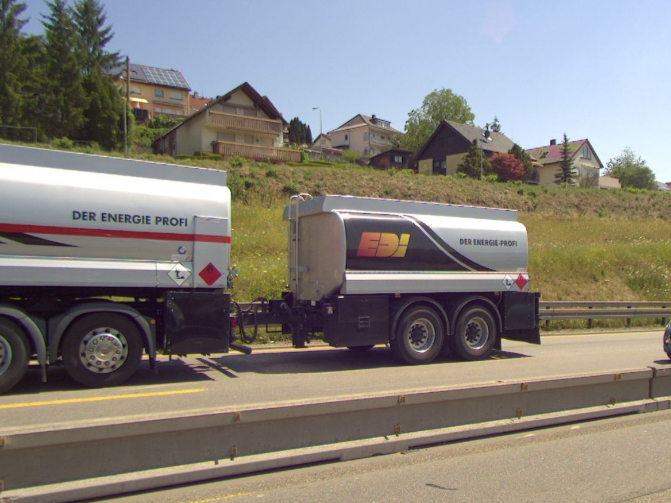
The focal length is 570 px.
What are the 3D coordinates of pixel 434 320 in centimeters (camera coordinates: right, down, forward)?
(185, 125, 1044)

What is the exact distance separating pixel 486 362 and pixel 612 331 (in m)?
8.12

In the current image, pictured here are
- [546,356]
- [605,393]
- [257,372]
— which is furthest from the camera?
[546,356]

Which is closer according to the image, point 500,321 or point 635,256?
point 500,321

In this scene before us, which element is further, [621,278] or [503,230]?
[621,278]

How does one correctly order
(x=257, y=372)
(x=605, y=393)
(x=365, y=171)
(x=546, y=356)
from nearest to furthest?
(x=605, y=393) < (x=257, y=372) < (x=546, y=356) < (x=365, y=171)

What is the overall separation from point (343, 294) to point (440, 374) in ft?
8.15

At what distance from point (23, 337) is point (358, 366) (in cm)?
483

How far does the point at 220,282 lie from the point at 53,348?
234 centimetres

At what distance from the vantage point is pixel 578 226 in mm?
42680

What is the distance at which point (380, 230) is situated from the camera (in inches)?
389

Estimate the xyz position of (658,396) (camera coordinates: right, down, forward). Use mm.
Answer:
(3944, 1695, 6588)

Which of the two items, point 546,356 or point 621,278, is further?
point 621,278

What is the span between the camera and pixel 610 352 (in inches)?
449

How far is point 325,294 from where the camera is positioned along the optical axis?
426 inches

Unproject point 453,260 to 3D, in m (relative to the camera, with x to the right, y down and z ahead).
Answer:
(2.25, 0.16, 10.61)

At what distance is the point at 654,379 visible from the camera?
6813mm

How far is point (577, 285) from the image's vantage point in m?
24.5

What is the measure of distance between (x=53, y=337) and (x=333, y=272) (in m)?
4.74

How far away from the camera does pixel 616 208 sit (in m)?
54.4

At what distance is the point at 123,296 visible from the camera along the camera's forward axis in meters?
9.76

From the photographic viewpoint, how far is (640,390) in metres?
6.66

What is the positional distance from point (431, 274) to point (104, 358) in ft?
18.1
